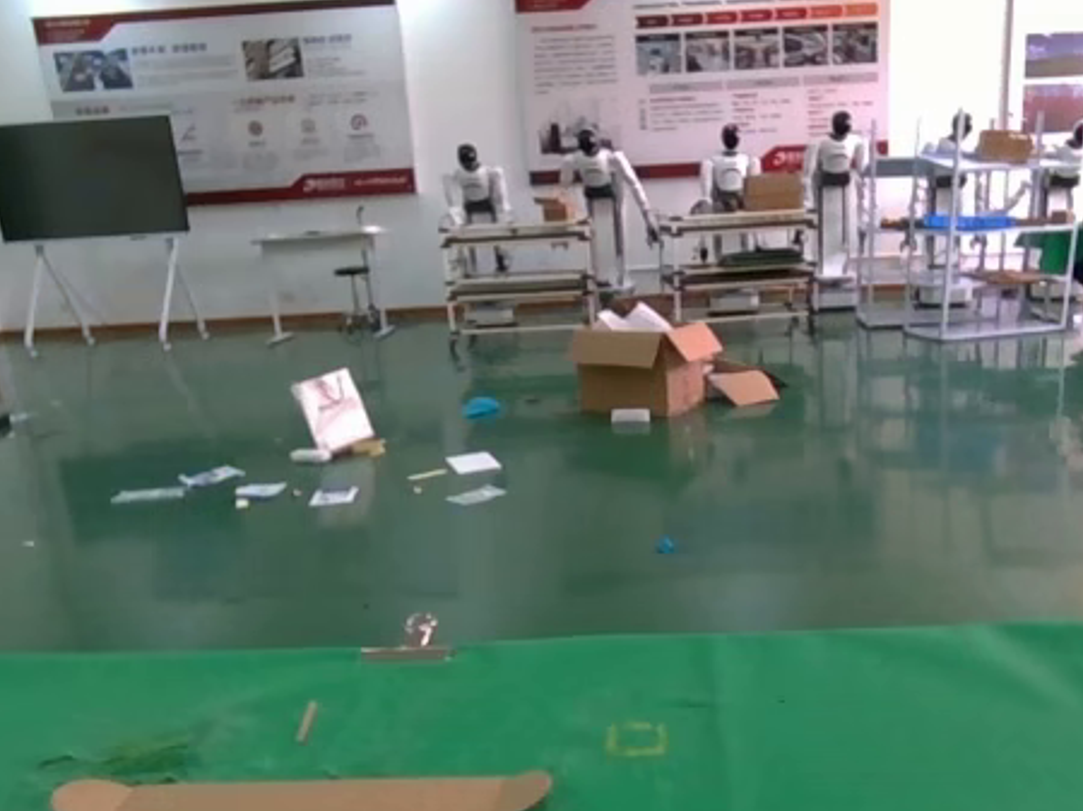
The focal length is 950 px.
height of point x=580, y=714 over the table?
approx. 0 cm
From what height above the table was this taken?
approx. 34 cm
